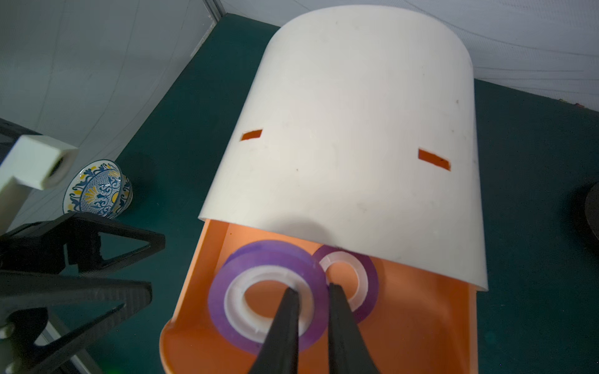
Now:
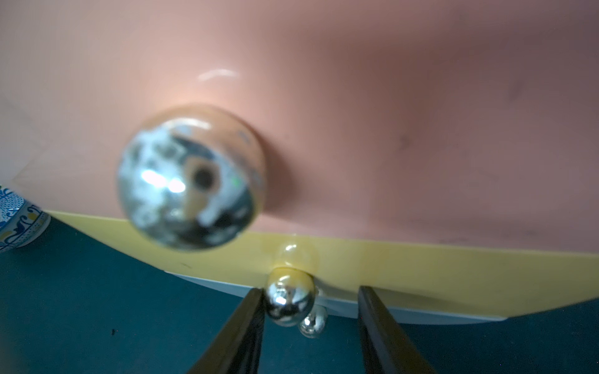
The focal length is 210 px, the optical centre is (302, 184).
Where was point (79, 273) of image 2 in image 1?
[173, 235]
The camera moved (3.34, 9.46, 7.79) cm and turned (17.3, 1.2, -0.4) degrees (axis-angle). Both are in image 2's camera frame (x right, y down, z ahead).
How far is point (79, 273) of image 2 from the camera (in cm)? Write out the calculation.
In image 1: (173, 235)
Lens distortion: small
With the camera's turn undone = (173, 235) rotated by (-17.3, -1.2, 0.4) degrees = (148, 310)
Parallax in x = 148 - 79 = 69 px
Pixels from centre = 148 - 302 = -154 px
Depth = (focal length · move right - pixels from centre · move ahead) / parallax = (210 · 3.34 - (-154) · 7.79) / 69 = (701.4 - (-1199.66)) / 69 = 1901.06 / 69 = 27.6 cm
